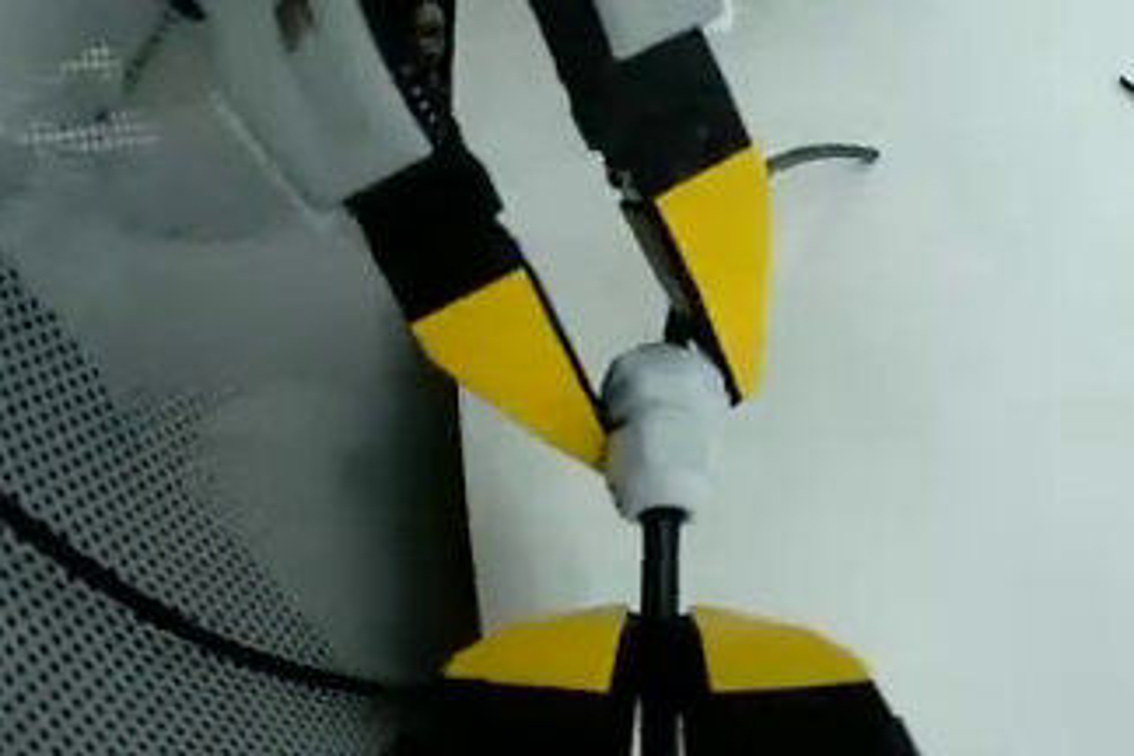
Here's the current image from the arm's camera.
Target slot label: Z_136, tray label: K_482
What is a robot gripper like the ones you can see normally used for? It is normally used for grasping, holding and moving objects.
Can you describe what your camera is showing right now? Two yellow-tipped black grippers are working on a pale, rounded fitting on a black cable, above a light surface with a perforated panel at the left.
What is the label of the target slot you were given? The target slot label is Z_136.
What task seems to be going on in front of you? Fitting or removing a cable connector part
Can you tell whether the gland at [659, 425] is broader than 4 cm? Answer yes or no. No.
